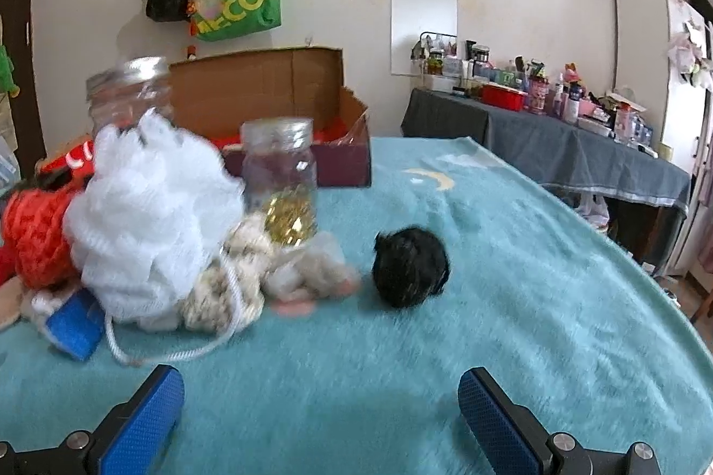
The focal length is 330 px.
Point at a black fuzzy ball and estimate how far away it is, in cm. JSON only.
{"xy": [409, 270], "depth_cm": 14.1}
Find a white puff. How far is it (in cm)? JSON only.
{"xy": [150, 222], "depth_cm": 11.1}
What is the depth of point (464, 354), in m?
0.132
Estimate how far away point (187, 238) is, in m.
0.124
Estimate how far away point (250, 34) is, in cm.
107.3
